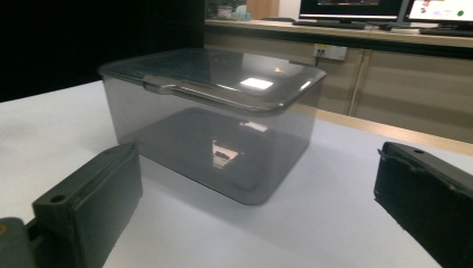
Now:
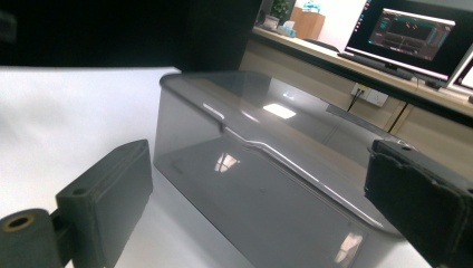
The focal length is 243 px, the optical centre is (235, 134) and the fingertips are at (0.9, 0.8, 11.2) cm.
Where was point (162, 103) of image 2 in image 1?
[105, 88]
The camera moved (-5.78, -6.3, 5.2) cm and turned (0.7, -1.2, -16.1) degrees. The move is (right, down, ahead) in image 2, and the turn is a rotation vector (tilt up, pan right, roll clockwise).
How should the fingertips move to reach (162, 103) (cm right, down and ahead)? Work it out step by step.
In image 1: (105, 88)
Lens distortion: small
With the camera's turn undone = (105, 88) rotated by (-0.7, 1.2, 16.1) degrees = (129, 58)
Shift in y = 58 - 103 = -45 px
Pixels from centre = 58 - 134 = -76 px
Depth = (focal length × move down - pixels from centre × move ahead) / shift = (243 × (-6.3) - (-76) × 5.2) / (-45) = (-1530.9 - (-395.2)) / (-45) = -1135.7 / (-45) = 25.2 cm
Right of the camera = (x - centre x) × depth / focal length = (162 - 235) × 25.2 / 243 = -7.6 cm
Down from the camera = (y - centre y) × depth / focal length = (103 - 134) × 25.2 / 243 = -3.2 cm
Offset = (right, down, depth) - fingertips = (-7.6, -3.2, 25.2) - (0.9, 0.8, 11.2) = (-8.5, -4.0, 14.0) cm
Between the fingers? no
